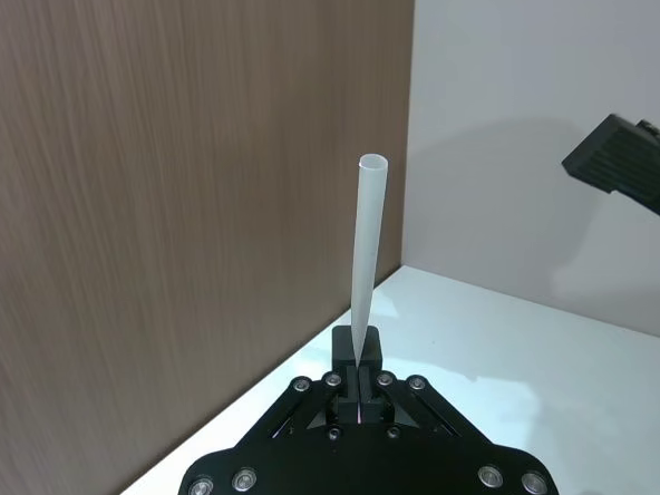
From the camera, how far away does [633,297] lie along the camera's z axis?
22.47 inches

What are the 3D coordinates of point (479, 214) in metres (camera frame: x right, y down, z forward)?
(0.223, -0.049, 0.646)

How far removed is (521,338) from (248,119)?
445 mm

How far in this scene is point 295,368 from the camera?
1.742 ft

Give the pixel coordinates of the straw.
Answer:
(369, 241)

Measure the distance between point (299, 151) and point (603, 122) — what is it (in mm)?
367

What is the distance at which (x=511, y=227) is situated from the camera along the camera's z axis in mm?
627

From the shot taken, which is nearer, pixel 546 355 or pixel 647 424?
pixel 647 424

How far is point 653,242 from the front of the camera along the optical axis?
1.740ft

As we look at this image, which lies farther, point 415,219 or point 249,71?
point 415,219

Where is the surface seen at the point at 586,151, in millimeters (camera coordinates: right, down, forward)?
(73, -27, 122)

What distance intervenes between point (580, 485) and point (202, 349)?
36.3 cm

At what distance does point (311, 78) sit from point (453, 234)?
13.90 inches

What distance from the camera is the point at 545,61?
0.52 metres

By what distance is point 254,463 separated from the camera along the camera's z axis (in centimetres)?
11.3

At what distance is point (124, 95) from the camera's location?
0.30 metres

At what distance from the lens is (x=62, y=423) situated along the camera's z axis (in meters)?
0.32

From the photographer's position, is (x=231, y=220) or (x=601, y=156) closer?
(x=601, y=156)
